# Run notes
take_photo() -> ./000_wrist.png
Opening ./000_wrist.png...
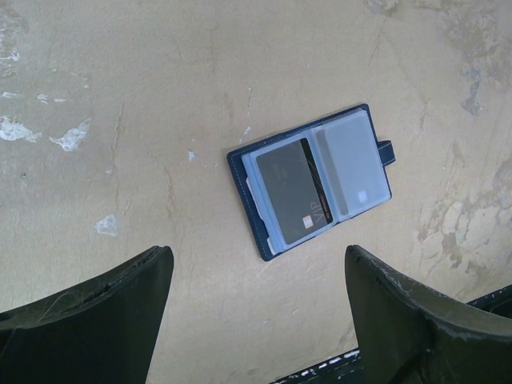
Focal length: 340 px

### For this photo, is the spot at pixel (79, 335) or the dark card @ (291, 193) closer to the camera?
The spot at pixel (79, 335).

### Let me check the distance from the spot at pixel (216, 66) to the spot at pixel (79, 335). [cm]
25.4 centimetres.

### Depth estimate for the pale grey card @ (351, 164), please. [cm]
33.0 centimetres.

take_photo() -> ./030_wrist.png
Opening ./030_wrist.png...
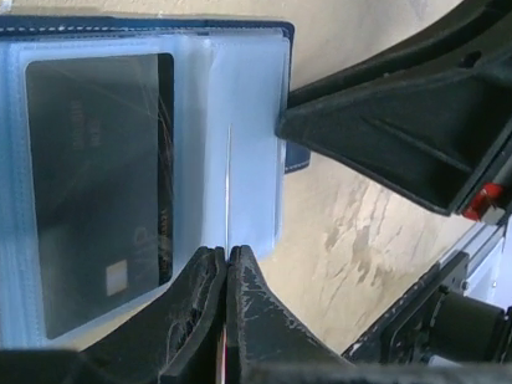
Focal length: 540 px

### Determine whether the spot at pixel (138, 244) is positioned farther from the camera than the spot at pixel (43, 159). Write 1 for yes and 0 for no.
1

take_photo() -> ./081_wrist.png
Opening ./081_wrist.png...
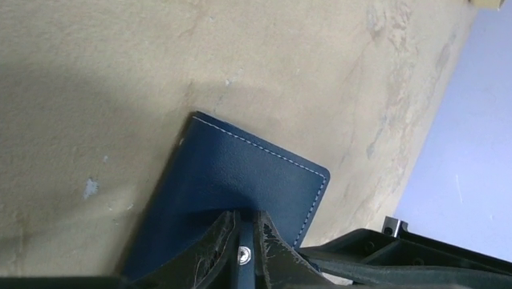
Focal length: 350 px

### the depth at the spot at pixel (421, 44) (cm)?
42.1 centimetres.

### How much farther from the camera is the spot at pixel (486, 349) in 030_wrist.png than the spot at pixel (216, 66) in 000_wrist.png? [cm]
17.7 centimetres.

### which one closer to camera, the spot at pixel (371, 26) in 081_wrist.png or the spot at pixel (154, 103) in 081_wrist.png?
The spot at pixel (154, 103) in 081_wrist.png.

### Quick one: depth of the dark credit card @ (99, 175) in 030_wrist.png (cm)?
17.1 centimetres.

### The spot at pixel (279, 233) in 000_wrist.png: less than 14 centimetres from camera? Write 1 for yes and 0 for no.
0

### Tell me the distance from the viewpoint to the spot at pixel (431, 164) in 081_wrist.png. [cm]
70.1 centimetres.

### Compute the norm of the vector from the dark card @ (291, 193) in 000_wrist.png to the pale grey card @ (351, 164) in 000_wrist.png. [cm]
7.0 centimetres.

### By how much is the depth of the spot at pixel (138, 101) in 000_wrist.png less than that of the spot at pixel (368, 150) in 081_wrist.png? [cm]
12.7 centimetres.

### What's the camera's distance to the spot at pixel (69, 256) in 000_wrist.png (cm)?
26.2 centimetres.

